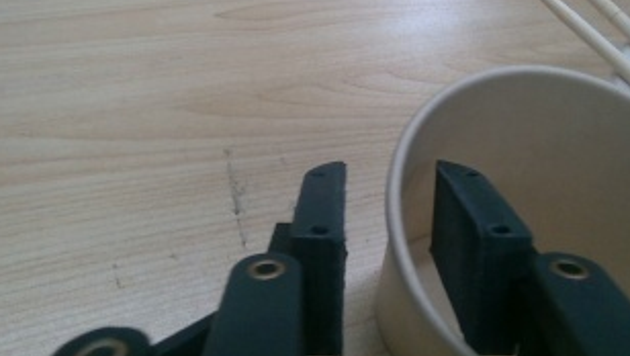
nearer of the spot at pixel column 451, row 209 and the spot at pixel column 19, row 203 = the spot at pixel column 451, row 209
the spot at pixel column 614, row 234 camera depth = 11.2 cm
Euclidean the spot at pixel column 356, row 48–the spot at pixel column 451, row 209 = 15.1 cm
